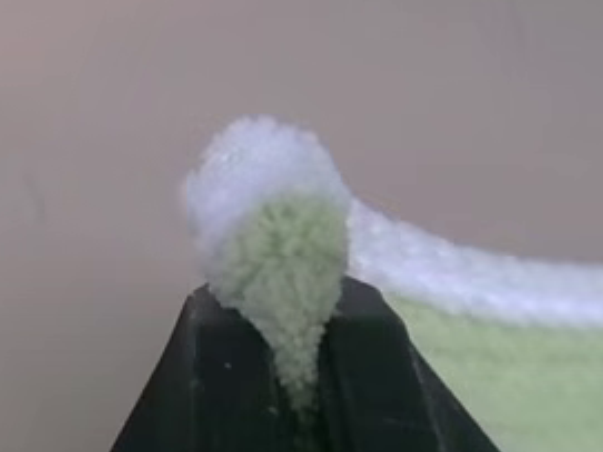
est. distance the surface at (223, 330) to the surface at (256, 439) (mm): 12
the surface at (219, 428) distance from lens (mm): 65
the surface at (223, 330) distance from viewpoint (mm): 74
lens-to-surface at (310, 185) distance (mm): 81
the surface at (139, 426) distance to camera (mm): 67
camera range to the surface at (455, 428) (mm): 70
depth to the surface at (241, 190) (mm): 80
the surface at (256, 439) depth estimate (mm): 65
